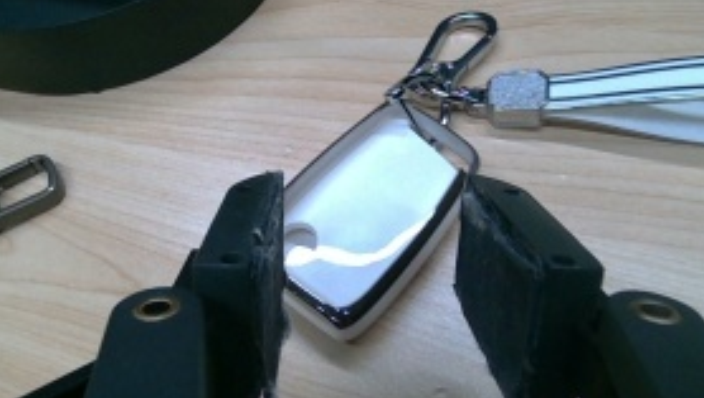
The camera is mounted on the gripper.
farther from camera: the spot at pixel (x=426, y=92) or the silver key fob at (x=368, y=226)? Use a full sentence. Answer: Seen from the camera, of the spot at pixel (x=426, y=92) and the silver key fob at (x=368, y=226) the further one is the spot at pixel (x=426, y=92).
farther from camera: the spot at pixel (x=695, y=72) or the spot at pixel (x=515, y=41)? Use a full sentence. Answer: Seen from the camera, of the spot at pixel (x=695, y=72) and the spot at pixel (x=515, y=41) the further one is the spot at pixel (x=515, y=41).
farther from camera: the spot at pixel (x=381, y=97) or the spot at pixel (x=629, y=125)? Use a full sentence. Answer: Seen from the camera, of the spot at pixel (x=381, y=97) and the spot at pixel (x=629, y=125) the further one is the spot at pixel (x=381, y=97).
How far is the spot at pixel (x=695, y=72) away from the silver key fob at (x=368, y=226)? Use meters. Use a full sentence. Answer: The distance separating the spot at pixel (x=695, y=72) and the silver key fob at (x=368, y=226) is roughly 0.10 m.
